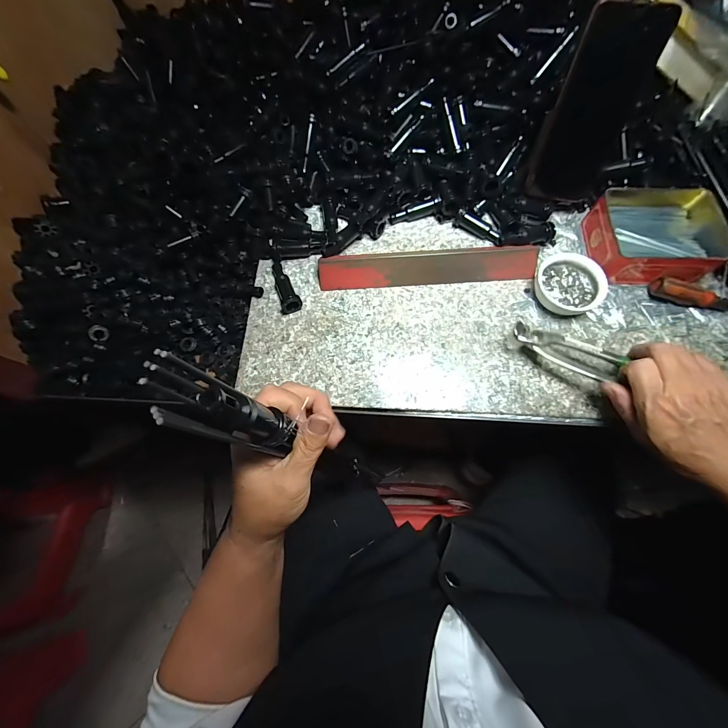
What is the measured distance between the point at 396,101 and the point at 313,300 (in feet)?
0.877

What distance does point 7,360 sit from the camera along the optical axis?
358mm

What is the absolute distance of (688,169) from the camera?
1.261 ft

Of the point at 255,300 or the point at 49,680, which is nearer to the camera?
the point at 255,300

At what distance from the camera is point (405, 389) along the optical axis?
0.359 meters

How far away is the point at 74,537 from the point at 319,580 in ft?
3.688

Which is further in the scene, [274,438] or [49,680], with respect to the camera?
[49,680]

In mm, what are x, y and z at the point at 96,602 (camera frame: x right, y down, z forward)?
(-845, 752, 1028)

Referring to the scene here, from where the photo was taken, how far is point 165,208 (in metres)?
0.397

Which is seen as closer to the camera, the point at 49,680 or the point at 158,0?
the point at 158,0

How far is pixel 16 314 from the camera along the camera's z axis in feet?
1.188

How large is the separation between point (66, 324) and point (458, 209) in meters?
0.479

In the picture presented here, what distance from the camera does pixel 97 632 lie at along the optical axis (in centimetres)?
100.8

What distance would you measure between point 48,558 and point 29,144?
1.130 metres

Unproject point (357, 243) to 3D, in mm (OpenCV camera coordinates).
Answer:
(-9, -158, 429)

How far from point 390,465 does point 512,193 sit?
0.854 meters

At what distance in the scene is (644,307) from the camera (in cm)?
38.0

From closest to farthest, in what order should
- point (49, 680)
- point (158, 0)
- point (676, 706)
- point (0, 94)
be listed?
point (676, 706)
point (0, 94)
point (158, 0)
point (49, 680)

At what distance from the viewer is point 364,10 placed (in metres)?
0.436

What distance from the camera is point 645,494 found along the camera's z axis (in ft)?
2.462

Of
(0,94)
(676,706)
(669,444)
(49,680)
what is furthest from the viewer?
(49,680)

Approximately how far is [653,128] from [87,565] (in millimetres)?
1683

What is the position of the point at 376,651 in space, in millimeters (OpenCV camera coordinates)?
(8, 194, 220)
